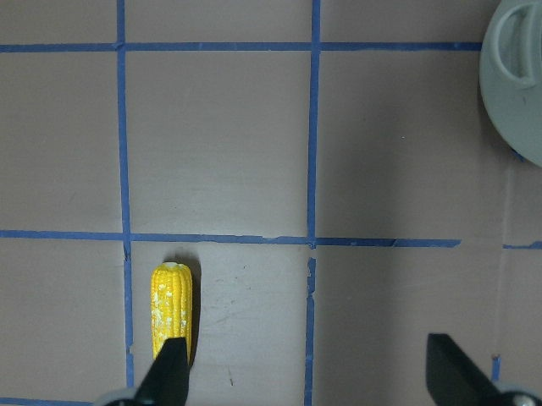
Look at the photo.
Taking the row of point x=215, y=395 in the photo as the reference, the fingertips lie above it.
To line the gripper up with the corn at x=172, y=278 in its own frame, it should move 13.5 cm to the left and 6.5 cm down.
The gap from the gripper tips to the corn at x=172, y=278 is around 33.5 cm.
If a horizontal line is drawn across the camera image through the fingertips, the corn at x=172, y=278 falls above it.
